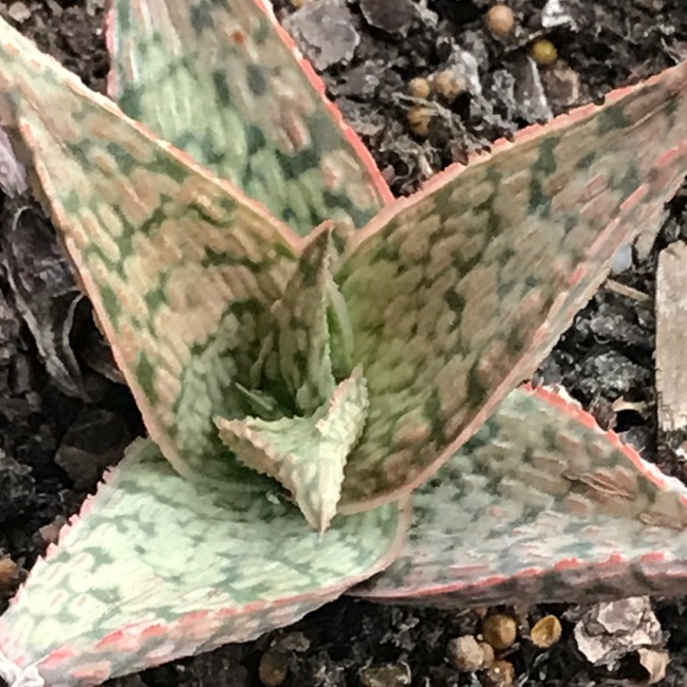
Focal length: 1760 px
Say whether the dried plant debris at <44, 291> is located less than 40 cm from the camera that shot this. yep
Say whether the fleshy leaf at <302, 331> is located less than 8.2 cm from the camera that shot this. nope
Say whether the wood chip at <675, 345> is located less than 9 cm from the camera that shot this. nope
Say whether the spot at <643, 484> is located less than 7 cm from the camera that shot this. nope
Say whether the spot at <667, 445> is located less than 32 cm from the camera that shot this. yep
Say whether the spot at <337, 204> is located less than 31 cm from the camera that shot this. yep
